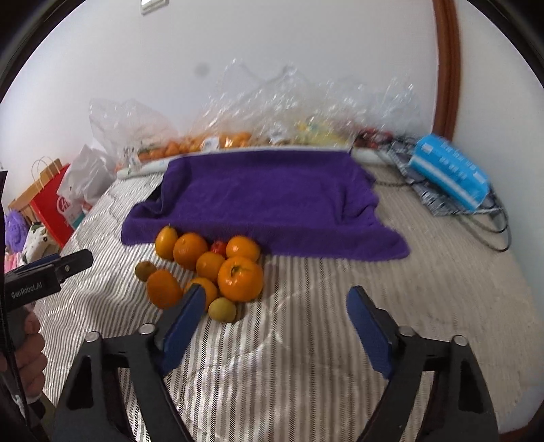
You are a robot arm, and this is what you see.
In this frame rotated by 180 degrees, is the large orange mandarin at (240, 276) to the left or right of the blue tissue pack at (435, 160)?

Right

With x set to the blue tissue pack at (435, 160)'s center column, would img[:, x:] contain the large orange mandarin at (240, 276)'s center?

No

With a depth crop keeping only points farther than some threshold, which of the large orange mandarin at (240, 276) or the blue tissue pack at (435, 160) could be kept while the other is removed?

The blue tissue pack

